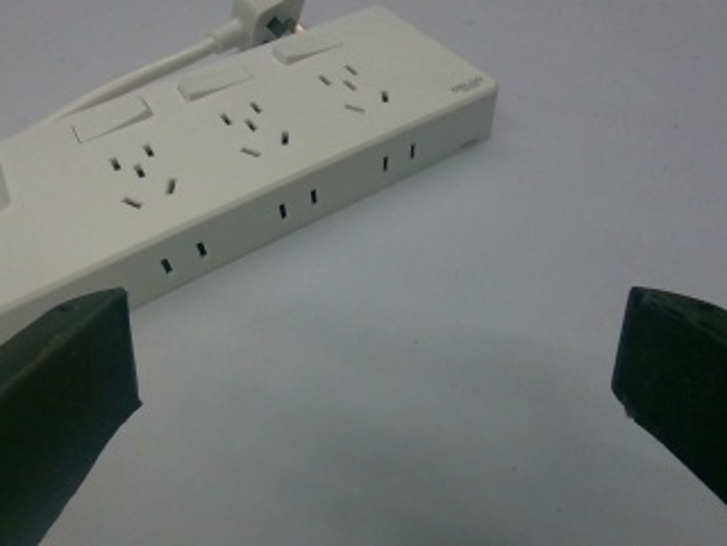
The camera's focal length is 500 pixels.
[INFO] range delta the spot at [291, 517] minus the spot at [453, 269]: -1.9 in.
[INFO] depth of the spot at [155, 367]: 5.9 in.
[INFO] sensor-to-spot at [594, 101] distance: 8.9 in.
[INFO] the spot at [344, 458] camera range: 5.3 in.
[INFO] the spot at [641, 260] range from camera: 6.8 in.
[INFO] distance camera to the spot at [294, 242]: 7.1 in.
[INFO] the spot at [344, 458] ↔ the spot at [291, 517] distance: 0.8 in.
